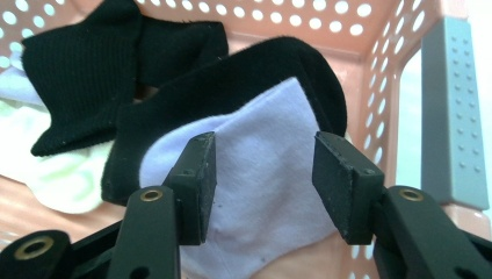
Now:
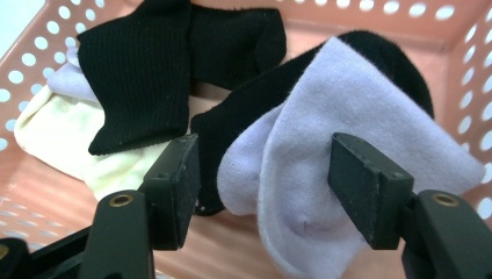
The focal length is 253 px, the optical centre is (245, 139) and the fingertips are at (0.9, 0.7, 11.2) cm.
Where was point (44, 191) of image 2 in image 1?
out of view
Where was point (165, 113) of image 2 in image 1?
[109, 114]
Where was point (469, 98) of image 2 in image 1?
[372, 98]
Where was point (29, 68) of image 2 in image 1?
out of view
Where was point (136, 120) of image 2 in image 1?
[81, 120]
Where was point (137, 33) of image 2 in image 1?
[85, 39]
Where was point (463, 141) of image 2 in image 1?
[368, 132]
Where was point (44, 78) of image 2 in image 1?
out of view
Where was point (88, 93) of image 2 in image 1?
[33, 96]
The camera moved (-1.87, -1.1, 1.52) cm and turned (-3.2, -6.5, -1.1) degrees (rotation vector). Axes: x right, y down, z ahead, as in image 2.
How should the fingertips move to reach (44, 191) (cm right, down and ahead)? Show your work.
Same point in image 1: out of view, so can't triangulate
Depth ~ 17.4 cm
Right of the camera ~ -14.0 cm
Down from the camera ~ 3.6 cm
Offset = (right, down, depth) - fingertips = (-14.0, 3.6, 17.4) - (0.9, 0.7, 11.2) = (-14.9, 2.9, 6.2) cm
Between the fingers? no
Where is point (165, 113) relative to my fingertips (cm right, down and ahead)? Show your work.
Same point in image 1: (109, 114)
Lens distortion: small
Corrected for the turn = (109, 114) rotated by (3.2, 6.5, 1.1) degrees = (144, 99)
Disparity in x = 144 - 165 = -21 px
Pixels from centre = 144 - 245 = -101 px
Depth = (focal length * move right - pixels from centre * move ahead) / disparity = (253 * (-1.87) - (-101) * 1.52) / (-21) = (-473.11 - (-153.52)) / (-21) = -319.59 / (-21) = 15.2 cm
Right of the camera = (x - centre x) * depth / focal length = (165 - 245) * 15.2 / 253 = -4.8 cm
Down from the camera = (y - centre y) * depth / focal length = (113 - 139) * 15.2 / 253 = -1.6 cm
Offset = (right, down, depth) - fingertips = (-4.8, -1.6, 15.2) - (0.9, 0.7, 11.2) = (-5.7, -2.3, 4.0) cm
Between the fingers? no
